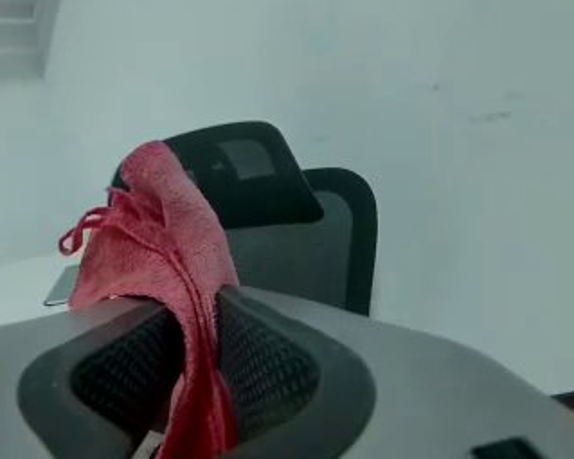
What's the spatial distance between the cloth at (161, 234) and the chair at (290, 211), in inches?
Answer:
13.1 in
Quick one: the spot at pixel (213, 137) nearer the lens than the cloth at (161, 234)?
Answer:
no
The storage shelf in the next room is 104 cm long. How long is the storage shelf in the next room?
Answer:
104 cm
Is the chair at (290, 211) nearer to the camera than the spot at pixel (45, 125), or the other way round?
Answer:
the chair at (290, 211)
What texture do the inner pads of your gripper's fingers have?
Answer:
They have a dark, bumpy, grid-like texture.
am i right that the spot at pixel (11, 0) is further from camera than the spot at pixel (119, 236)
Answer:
yes
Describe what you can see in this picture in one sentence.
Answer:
A dark gripper holds a pink cloth over a pale table, with a black office chair and a plain light wall behind it.
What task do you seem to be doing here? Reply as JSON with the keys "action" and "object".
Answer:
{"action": "holding or moving", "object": "pink cloth"}
